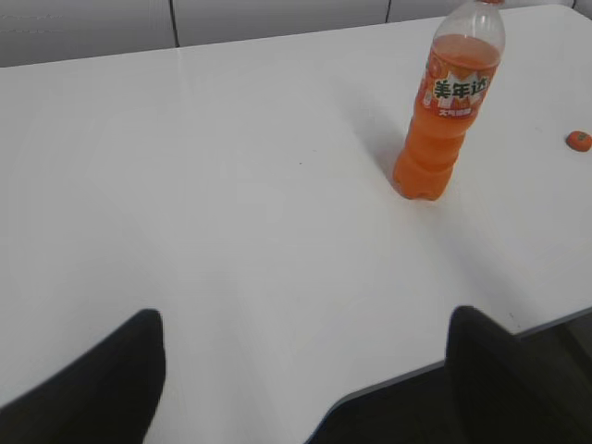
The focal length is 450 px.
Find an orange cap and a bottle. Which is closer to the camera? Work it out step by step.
Orange cap: at (580, 141), depth: about 56.4 cm
Bottle: at (469, 39), depth: about 36.8 cm
Depths: 36.8 < 56.4
Answer: bottle
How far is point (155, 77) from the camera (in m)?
0.63
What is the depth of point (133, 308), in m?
0.38
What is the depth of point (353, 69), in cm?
67.6
